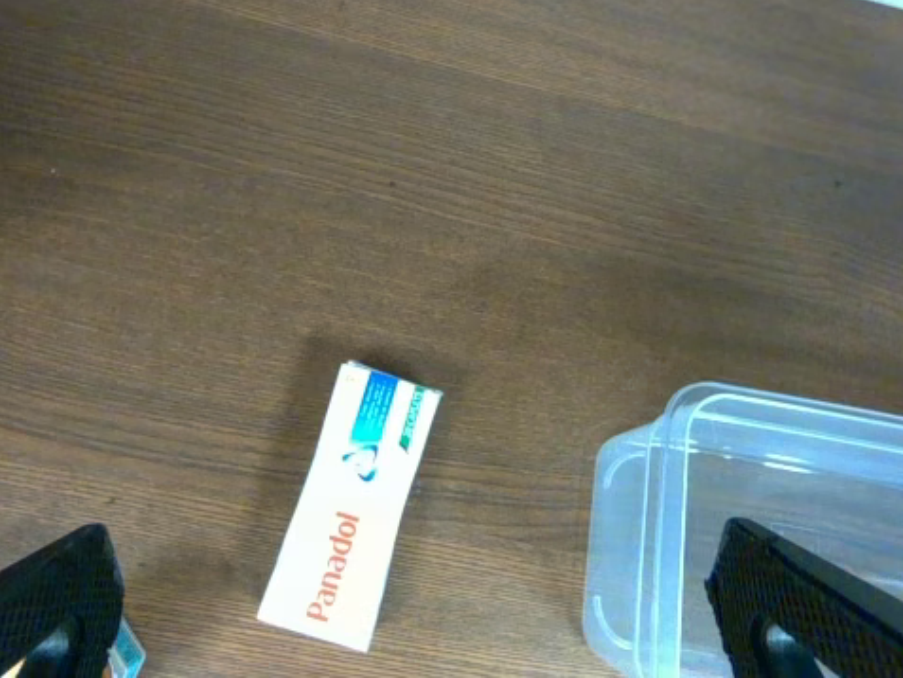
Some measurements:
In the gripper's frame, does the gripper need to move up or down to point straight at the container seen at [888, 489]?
down
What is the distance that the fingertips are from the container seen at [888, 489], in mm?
377 millimeters
